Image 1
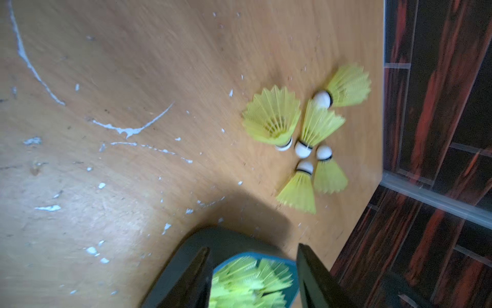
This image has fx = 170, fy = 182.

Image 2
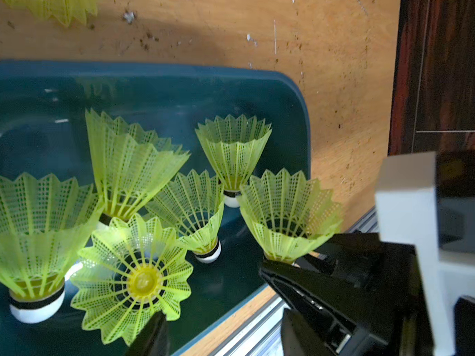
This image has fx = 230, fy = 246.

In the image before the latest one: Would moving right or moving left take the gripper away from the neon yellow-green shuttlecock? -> left
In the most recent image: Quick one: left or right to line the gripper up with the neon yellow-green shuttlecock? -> left
